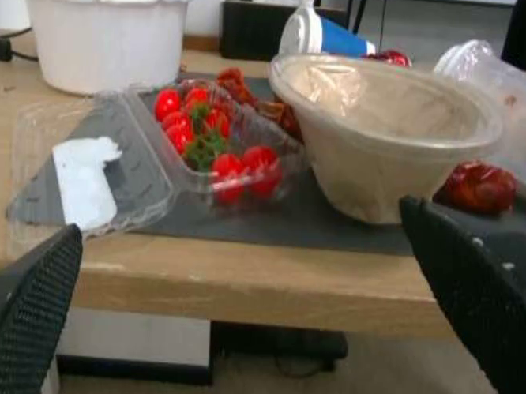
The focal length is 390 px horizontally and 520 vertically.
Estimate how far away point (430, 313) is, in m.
0.221
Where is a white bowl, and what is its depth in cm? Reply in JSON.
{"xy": [104, 36], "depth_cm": 44.7}
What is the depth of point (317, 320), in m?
0.228
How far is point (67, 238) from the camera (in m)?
0.108
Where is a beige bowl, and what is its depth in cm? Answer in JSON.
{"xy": [378, 147], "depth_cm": 20.7}
